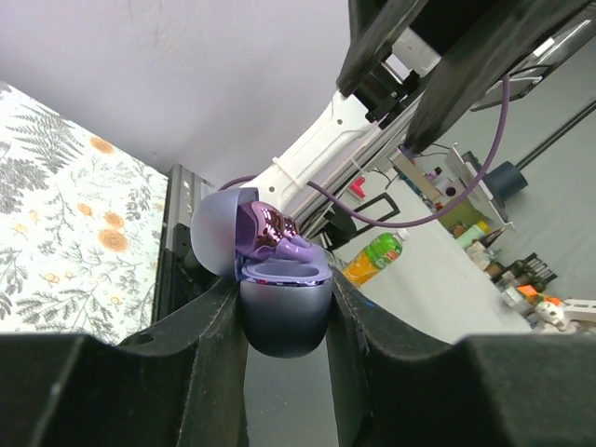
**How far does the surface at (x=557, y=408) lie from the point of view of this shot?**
3.0cm

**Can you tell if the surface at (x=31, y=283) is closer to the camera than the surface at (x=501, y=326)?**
Yep

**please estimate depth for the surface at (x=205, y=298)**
10.3cm

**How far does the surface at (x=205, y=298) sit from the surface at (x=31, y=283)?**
34.2cm

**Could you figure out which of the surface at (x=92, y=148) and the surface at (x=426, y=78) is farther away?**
The surface at (x=92, y=148)

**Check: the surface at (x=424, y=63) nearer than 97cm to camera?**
Yep

